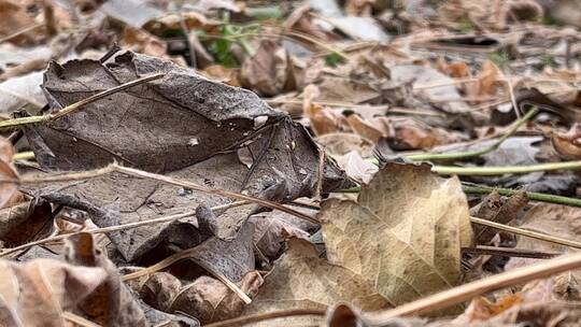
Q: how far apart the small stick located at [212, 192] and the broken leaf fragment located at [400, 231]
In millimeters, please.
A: Around 66mm.
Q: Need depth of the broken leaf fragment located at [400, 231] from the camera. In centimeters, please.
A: Around 40.0cm.
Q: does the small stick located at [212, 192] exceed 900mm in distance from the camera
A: No.
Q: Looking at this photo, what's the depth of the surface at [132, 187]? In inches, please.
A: Around 17.8in.
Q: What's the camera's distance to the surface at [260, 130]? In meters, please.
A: Around 0.473m.
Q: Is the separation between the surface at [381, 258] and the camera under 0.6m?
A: Yes.
